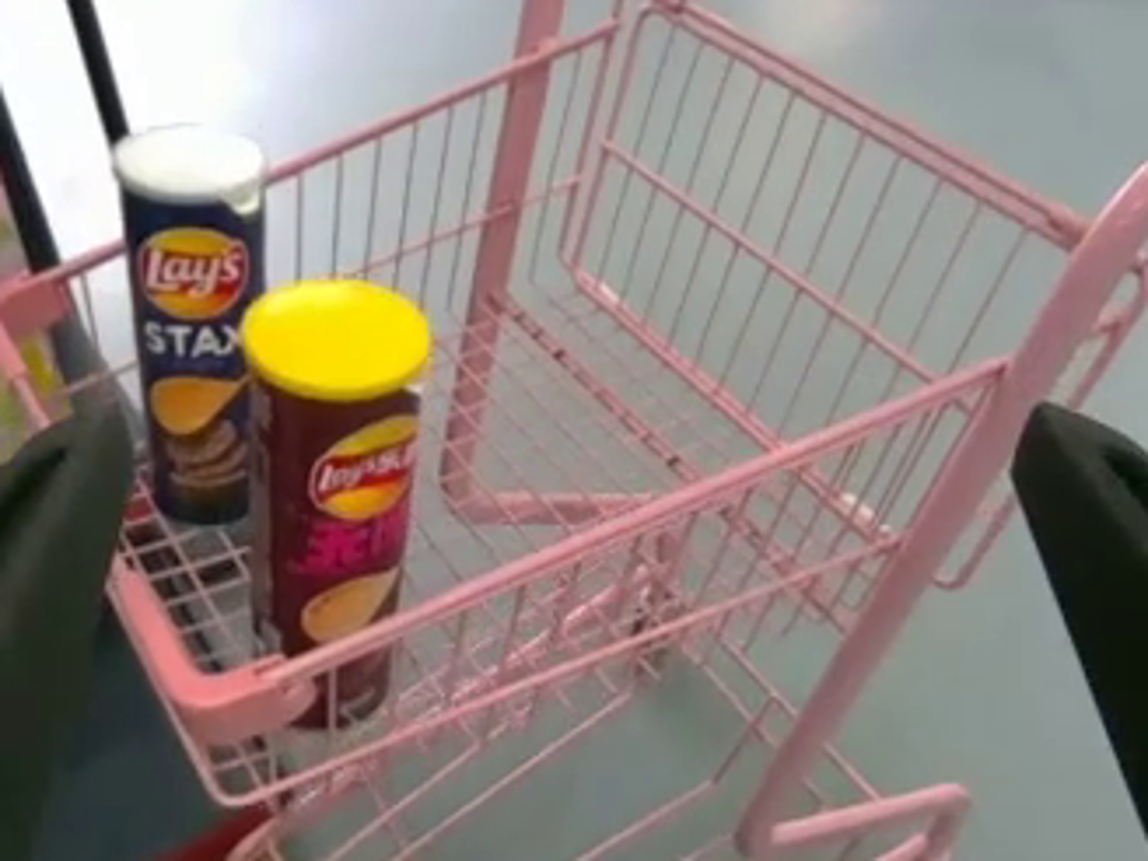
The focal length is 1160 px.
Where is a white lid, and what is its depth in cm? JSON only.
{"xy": [183, 162], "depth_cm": 51.5}
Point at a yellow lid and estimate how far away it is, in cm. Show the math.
Position in the image: (330, 330)
Endpoints: (243, 341), (428, 341)
Apparent span = 428 - 243 = 185 px
Real span ~ 6.6 cm
Distance = focal length * real span / apparent span = 1160 * 6.6 / 185 = 41.4 cm
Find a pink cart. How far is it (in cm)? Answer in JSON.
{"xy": [768, 309], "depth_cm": 175.9}
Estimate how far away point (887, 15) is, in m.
2.463
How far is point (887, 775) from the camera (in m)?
1.200
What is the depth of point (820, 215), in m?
1.889
